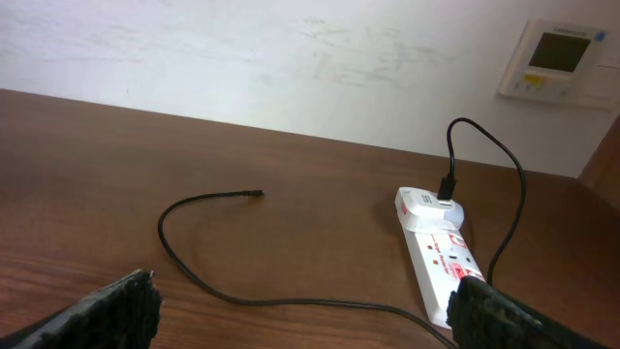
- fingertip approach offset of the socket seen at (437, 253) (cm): 19.8
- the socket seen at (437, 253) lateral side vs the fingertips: right
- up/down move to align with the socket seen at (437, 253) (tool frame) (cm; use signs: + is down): 14.6
